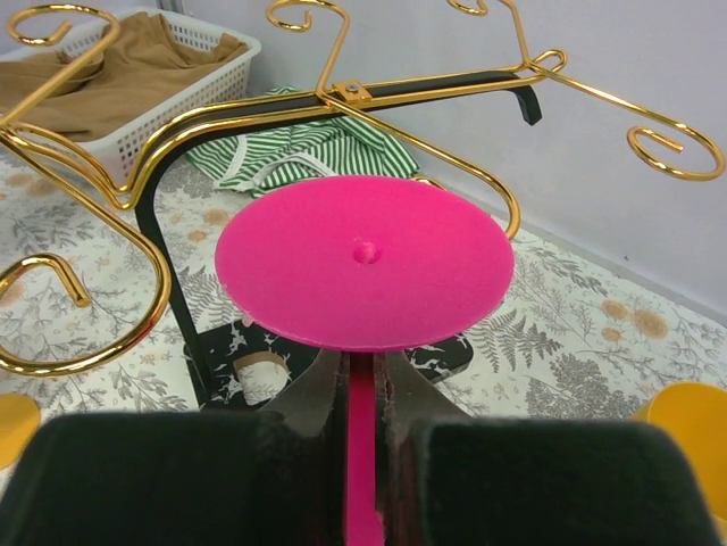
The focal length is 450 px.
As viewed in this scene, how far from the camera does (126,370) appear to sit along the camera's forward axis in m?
0.429

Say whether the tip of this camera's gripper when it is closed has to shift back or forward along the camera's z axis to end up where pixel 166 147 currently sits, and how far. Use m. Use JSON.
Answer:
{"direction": "forward", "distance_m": 0.063}

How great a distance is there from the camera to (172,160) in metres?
0.222

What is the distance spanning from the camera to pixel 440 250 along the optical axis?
11.3cm

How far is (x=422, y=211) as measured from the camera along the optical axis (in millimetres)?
126

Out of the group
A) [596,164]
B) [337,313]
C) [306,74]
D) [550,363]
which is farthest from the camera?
[306,74]

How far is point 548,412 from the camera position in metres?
0.433

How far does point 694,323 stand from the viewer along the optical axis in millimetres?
519

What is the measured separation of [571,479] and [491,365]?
17.81 inches

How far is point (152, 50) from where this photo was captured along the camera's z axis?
27.79 inches

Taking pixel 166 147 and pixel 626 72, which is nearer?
pixel 166 147

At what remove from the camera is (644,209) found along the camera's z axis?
527mm

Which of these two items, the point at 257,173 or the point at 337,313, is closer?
the point at 337,313

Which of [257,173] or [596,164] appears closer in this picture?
[596,164]

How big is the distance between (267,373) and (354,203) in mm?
339

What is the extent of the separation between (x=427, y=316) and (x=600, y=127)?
1.661ft

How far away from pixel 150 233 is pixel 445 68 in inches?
17.82

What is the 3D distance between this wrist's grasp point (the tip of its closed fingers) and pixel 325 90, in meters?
0.157

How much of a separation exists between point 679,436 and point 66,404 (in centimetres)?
49.7

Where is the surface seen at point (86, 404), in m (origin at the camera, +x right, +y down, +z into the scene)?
(-0.257, 0.116, 0.403)

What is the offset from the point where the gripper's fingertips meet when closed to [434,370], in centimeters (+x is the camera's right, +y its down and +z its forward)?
(6.6, 7.1, 28.3)

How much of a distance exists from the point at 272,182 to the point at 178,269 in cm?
16.5

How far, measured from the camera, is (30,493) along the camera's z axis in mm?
31

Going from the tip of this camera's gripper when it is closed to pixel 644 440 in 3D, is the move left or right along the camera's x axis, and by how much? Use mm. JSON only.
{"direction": "right", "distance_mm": 22}

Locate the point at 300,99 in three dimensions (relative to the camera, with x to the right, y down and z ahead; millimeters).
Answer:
(-36, -95, 236)

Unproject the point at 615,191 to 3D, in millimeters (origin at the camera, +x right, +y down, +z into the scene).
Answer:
(299, -105, 534)

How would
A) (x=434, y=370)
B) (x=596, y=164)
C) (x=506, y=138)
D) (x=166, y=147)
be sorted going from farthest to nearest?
(x=506, y=138) > (x=596, y=164) > (x=434, y=370) > (x=166, y=147)
